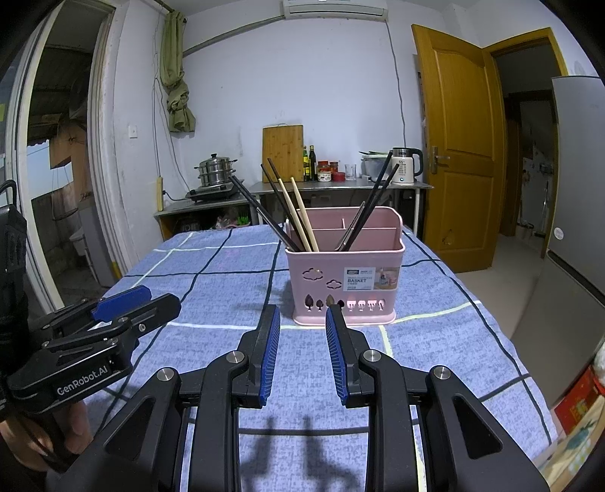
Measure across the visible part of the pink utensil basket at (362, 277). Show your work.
Real span ≈ 13.7 cm
Opposite edges: (289, 267), (401, 264)
Apparent span = √((401 − 289)² + (267 − 264)²) = 112 px
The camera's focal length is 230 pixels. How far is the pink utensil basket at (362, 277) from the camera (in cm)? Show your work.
Distance from the camera = focal length × real span / apparent span = 230 × 13.7 / 112 = 28.1 cm
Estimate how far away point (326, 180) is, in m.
1.578
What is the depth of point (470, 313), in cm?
27.0
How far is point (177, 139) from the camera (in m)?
1.544
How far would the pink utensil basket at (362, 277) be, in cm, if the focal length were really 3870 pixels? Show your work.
Distance from the camera = focal length × real span / apparent span = 3870 × 13.7 / 112 = 473.4 cm
